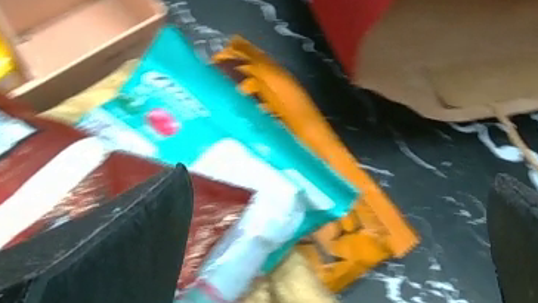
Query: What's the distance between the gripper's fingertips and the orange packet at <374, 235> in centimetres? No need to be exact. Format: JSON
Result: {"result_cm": 19}
